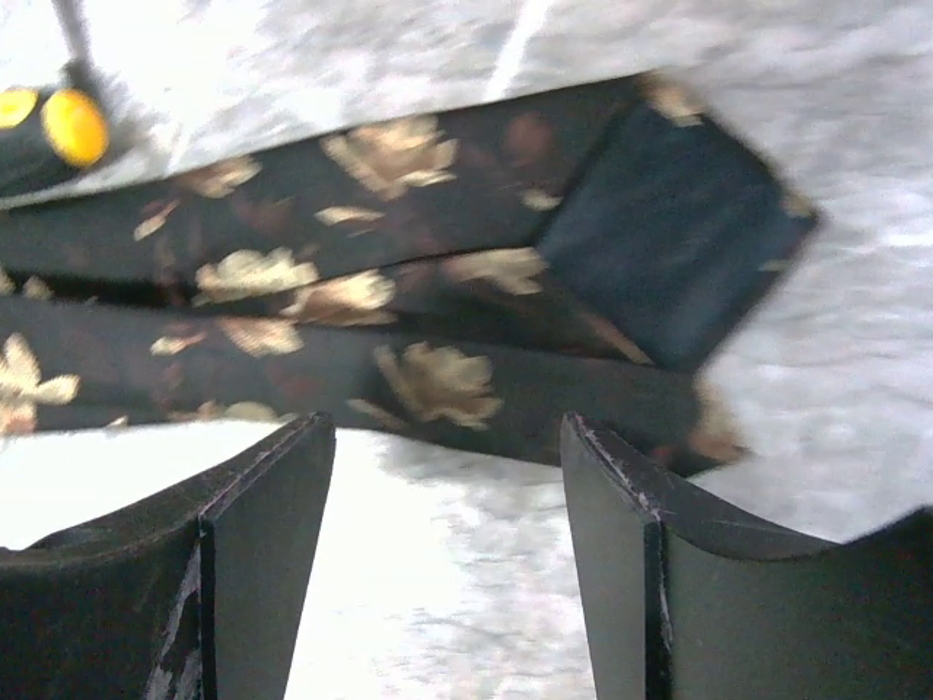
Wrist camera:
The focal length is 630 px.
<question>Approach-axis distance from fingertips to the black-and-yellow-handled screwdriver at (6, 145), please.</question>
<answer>About 2.2 inches.</answer>
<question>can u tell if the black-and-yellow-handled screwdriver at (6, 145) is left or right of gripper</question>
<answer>The black-and-yellow-handled screwdriver at (6, 145)? left.</answer>
